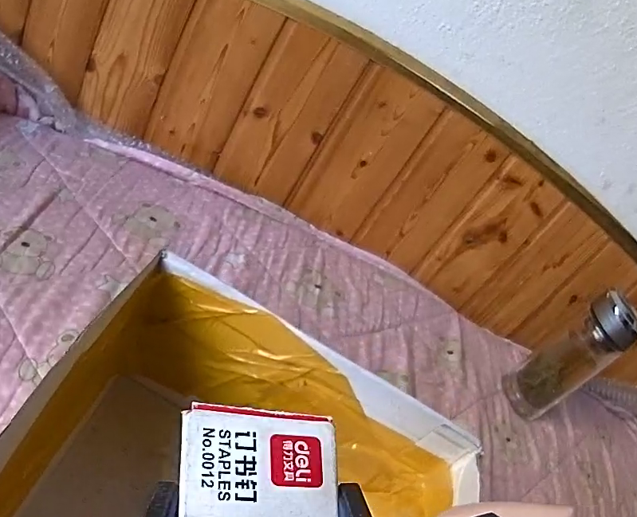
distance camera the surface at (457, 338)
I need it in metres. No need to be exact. About 0.58 metres
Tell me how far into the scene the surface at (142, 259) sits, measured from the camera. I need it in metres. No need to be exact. About 0.42 metres
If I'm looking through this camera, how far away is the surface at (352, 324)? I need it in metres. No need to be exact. About 0.49 metres
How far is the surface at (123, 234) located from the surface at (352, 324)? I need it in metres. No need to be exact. About 0.24 metres
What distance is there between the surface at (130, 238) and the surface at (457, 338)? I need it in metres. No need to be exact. About 0.39 metres
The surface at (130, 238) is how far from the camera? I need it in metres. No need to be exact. About 0.42 metres
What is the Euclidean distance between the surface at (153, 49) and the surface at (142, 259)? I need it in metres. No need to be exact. About 0.24 metres
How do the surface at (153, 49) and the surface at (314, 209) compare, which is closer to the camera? The surface at (153, 49)
